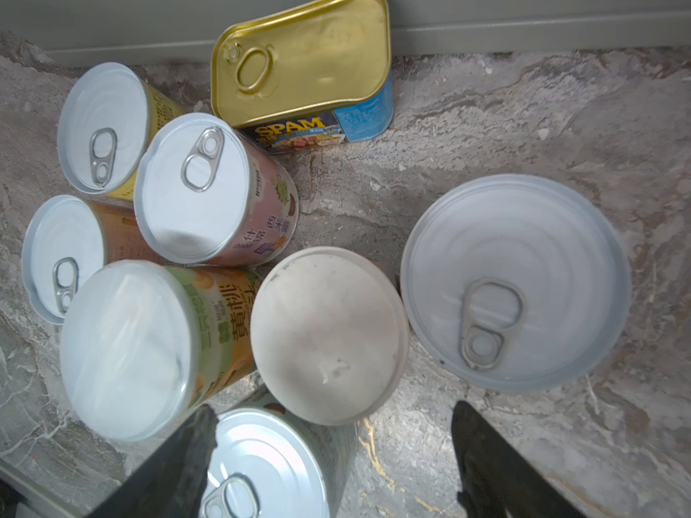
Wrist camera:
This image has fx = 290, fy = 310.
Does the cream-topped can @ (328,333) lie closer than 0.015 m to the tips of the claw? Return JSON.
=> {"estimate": false}
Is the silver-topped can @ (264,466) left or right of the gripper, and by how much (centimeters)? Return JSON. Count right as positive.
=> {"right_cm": -2.9}
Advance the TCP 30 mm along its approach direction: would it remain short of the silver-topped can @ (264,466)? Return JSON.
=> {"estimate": false}
